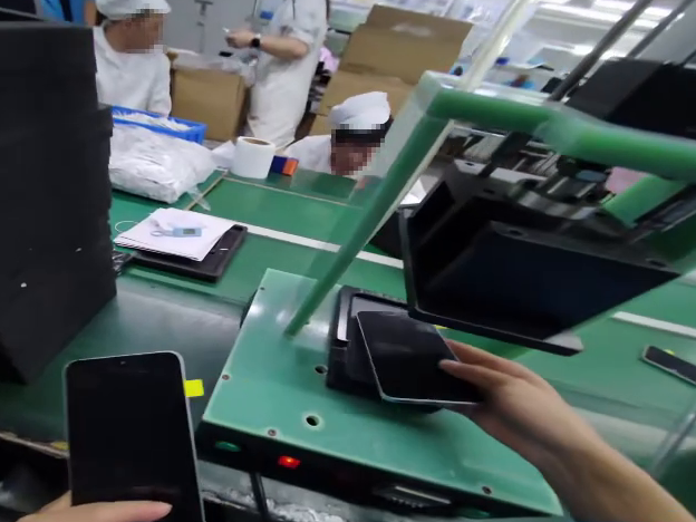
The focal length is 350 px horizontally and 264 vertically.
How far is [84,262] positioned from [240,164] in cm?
85.5

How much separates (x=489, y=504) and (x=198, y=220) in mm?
712

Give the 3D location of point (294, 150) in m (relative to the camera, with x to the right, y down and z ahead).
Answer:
(-0.226, -0.570, 1.530)

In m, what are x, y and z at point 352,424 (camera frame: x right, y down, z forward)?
(0.009, 0.190, 0.299)

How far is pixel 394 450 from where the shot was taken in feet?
0.96

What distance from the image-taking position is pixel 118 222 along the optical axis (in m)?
0.63

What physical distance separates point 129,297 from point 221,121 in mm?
1715

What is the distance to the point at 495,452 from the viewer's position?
330 millimetres

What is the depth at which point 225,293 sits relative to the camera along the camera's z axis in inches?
22.31

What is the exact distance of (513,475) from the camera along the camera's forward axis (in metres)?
0.32

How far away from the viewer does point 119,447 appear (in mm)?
155

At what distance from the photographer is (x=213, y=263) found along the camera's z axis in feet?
1.97

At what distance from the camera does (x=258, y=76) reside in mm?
1992

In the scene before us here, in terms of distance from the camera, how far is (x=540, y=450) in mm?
278

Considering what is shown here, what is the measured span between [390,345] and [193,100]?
6.203ft

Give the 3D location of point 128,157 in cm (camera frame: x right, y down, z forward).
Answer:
(-47.3, -31.5, 73.1)

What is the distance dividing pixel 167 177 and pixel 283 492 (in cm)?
78.2
